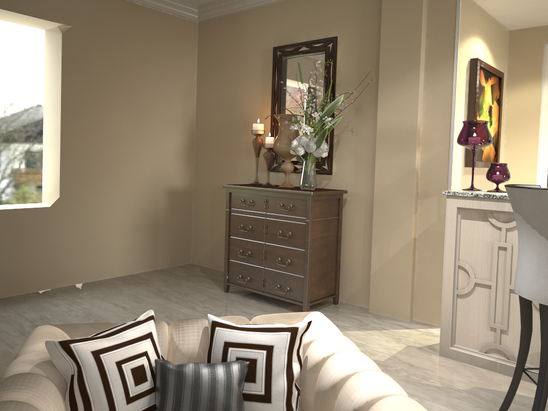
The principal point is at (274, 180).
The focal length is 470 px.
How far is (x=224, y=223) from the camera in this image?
165 inches

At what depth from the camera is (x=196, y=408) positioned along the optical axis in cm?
102

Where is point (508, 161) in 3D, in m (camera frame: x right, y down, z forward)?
(1.82, -0.15, 3.69)

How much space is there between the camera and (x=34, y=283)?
134 inches

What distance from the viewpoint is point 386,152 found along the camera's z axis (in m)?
3.11

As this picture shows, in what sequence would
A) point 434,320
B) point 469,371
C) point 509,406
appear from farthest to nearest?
point 434,320
point 469,371
point 509,406

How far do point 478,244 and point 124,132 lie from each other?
110 inches

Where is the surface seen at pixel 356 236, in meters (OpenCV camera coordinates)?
(0.58, 0.40, 3.33)

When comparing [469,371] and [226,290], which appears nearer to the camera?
[469,371]

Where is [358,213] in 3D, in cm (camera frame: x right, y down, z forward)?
(59, 23, 332)

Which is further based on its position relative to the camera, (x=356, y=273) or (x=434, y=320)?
(x=356, y=273)

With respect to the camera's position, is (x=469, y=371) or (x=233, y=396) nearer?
(x=233, y=396)

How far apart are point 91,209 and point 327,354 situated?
117 inches

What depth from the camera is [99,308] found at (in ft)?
10.1

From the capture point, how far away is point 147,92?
159 inches

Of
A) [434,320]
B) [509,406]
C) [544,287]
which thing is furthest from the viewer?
[434,320]

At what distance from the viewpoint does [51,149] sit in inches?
141

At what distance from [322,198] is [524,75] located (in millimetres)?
1889

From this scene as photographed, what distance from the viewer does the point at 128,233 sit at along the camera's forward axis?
3.96 metres

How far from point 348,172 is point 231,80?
4.69 feet

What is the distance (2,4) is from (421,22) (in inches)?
108

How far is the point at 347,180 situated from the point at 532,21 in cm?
177

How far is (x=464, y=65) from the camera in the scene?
2.97 m
